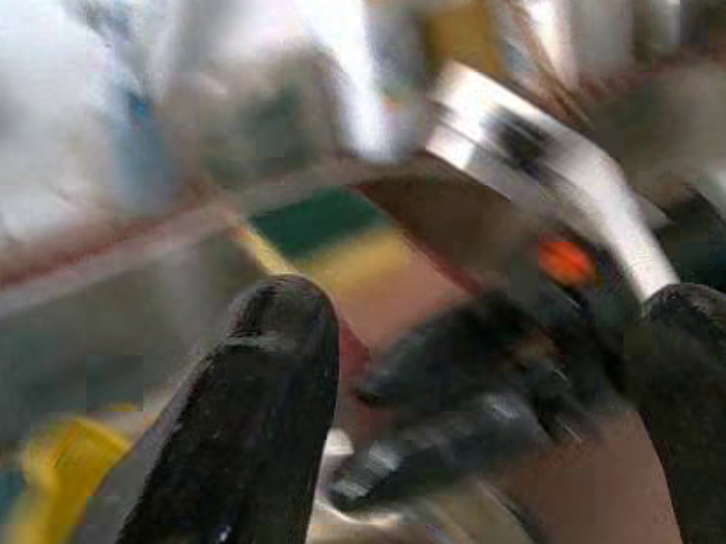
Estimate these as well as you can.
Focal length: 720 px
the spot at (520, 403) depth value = 19.5 centimetres
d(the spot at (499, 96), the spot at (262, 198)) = 33.8 centimetres
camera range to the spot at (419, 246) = 42.8 centimetres
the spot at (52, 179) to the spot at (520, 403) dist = 49.0 centimetres
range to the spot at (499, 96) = 20.3 centimetres
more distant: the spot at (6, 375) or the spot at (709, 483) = the spot at (6, 375)
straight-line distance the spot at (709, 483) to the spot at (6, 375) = 54.4 centimetres
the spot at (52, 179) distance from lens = 57.8 centimetres
